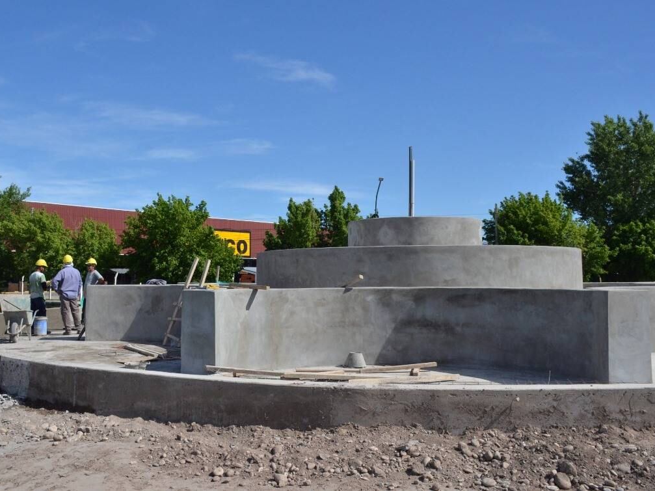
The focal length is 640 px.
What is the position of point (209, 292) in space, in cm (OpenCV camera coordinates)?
(-144, 57, 779)

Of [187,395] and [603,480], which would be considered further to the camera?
[187,395]

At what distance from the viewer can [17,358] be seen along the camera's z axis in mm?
7829

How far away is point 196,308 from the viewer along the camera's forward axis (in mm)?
8016

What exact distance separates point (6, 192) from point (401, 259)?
38265 millimetres

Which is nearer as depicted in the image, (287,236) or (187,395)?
(187,395)

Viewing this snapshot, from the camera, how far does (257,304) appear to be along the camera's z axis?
8.66 m

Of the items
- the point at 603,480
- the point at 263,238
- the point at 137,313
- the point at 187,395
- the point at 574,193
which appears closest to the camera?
the point at 603,480

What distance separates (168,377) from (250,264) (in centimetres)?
4740

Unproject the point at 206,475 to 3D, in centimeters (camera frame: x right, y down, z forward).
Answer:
(-100, 190, 528)

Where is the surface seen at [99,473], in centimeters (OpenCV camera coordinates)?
(-190, 189, 528)

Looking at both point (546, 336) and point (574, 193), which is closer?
point (546, 336)

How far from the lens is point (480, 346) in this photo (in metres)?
9.28

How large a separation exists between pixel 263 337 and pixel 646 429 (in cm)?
467

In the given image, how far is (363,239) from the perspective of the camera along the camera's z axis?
1166 centimetres

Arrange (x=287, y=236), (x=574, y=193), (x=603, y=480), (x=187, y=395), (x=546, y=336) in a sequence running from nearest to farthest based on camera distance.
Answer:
(x=603, y=480)
(x=187, y=395)
(x=546, y=336)
(x=287, y=236)
(x=574, y=193)

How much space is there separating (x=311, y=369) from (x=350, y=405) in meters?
2.32

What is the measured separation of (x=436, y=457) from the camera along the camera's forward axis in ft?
18.1

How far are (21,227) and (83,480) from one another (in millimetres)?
35664

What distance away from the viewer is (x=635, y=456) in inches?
219

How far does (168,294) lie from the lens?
11.6 meters

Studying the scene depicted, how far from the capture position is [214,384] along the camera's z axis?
20.9 ft

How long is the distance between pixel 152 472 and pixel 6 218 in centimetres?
3837
